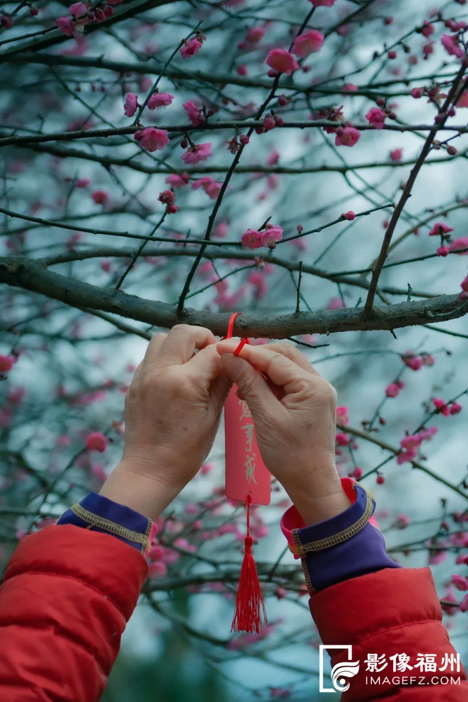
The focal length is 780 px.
Q: How far from the camera would you say the red wish tag at [243, 454] is? Report lengths in inches.
A: 26.8
Q: I need to know if the surface at [73, 599] is closer than 30 inches to the camera. Answer yes or no.
A: yes
Q: what is distance of the surface at [394, 599] to the camera
Report lengths in inches.
A: 20.9
Q: So how far away from us is the surface at [325, 398] in this picture? Report lengths in inches.
A: 23.5
